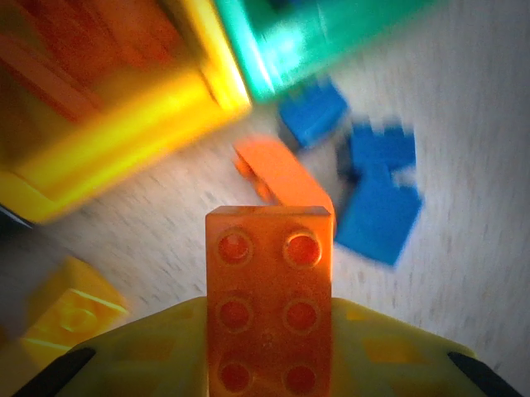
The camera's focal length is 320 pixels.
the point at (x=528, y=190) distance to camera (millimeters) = 185
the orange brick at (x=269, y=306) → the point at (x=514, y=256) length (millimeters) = 175
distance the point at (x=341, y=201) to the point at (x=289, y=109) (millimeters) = 61
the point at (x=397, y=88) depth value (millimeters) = 190
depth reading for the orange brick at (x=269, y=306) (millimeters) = 77
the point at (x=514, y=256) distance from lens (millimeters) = 182
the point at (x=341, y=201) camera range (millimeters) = 184
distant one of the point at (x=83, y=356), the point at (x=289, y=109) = point at (x=289, y=109)
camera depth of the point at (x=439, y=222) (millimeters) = 183
